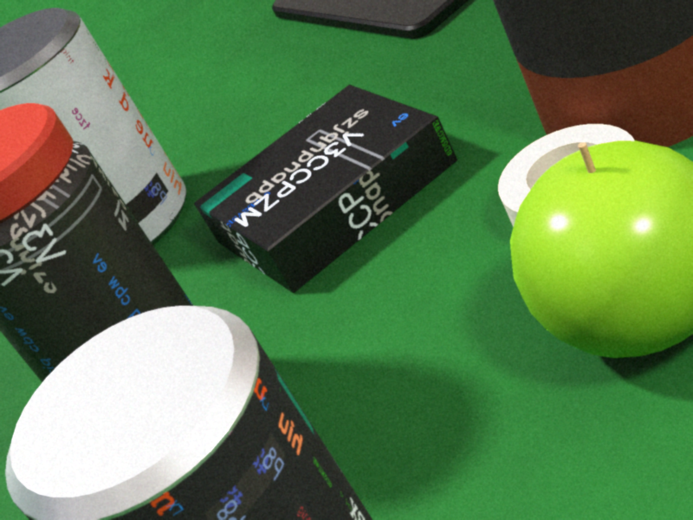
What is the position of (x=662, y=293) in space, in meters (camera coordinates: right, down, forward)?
(0.093, 0.010, 0.345)

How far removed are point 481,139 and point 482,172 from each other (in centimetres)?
2.6

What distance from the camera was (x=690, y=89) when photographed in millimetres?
450

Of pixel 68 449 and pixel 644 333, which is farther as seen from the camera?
pixel 644 333

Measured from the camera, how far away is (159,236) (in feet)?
1.871

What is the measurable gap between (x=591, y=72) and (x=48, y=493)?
0.276m

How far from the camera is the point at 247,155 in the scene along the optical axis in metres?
0.604

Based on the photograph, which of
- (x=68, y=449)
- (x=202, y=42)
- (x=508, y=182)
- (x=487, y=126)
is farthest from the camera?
(x=202, y=42)

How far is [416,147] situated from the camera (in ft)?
1.649

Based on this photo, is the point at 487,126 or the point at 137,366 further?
the point at 487,126

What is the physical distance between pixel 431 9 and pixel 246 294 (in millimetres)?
208

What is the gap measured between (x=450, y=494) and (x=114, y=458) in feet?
0.487

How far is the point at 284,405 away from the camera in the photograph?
273mm

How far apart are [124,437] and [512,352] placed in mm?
186

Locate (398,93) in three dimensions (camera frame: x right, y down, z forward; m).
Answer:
(0.026, -0.083, 0.587)

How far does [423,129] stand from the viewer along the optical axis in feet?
1.645

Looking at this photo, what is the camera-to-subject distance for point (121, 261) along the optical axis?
0.403m

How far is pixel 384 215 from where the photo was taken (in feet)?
1.656

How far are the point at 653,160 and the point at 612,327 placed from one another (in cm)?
5.2

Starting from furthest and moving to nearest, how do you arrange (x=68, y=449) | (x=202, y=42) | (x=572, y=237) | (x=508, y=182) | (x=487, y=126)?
(x=202, y=42) → (x=487, y=126) → (x=508, y=182) → (x=572, y=237) → (x=68, y=449)

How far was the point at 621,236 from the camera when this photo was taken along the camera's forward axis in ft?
1.127

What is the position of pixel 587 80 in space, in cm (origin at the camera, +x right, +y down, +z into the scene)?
(9.2, -6.9, 44.9)
